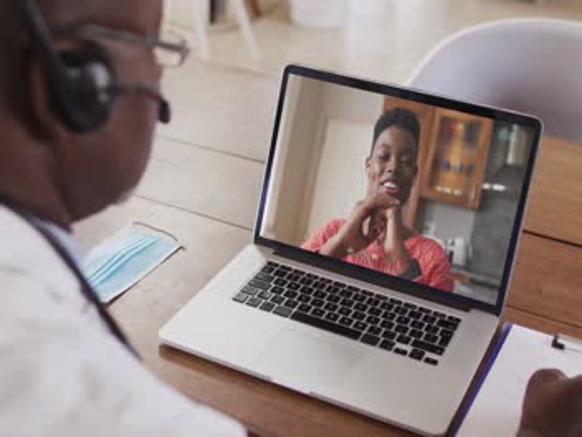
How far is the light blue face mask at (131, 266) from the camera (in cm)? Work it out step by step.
Endpoints: (96, 292), (172, 234)
Real size: about 13.0 cm
Size in the image = sqrt((172 - 96)^2 + (292 - 234)^2) = 96 px
Focal length: about 880 px
Distance = focal length * real size / size in the image = 880 * 13.0 / 96 = 119.2 cm
